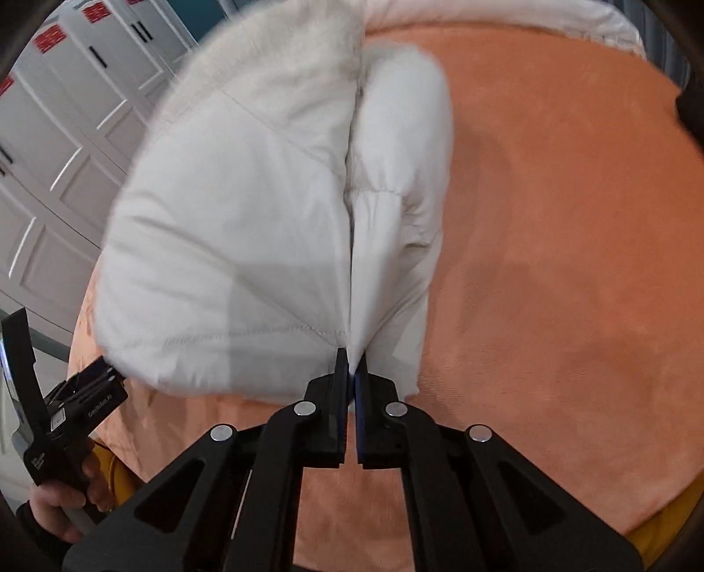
Which sits closer to the camera, the spot at pixel (514, 375) or the spot at pixel (460, 230), in this frame?
[A] the spot at pixel (514, 375)
[B] the spot at pixel (460, 230)
=> [A] the spot at pixel (514, 375)
does the spot at pixel (479, 317) exceed 20cm in distance from the camera
[A] No
[B] Yes
=> [A] No
hey which is further back, the spot at pixel (365, 490) or the spot at pixel (374, 404)
[A] the spot at pixel (374, 404)
[B] the spot at pixel (365, 490)
=> [B] the spot at pixel (365, 490)
What's the distance to the spot at pixel (558, 412) from the camera position?
[A] 5cm
[B] 10cm
=> [B] 10cm
What is the distance between the camera and the spot at pixel (569, 386)?
[A] 10cm
[B] 5cm
=> [A] 10cm
Roughly how far is the spot at pixel (365, 490) from the spot at pixel (374, 404) in the actual scene?
[A] 5cm
[B] 8cm
=> [B] 8cm
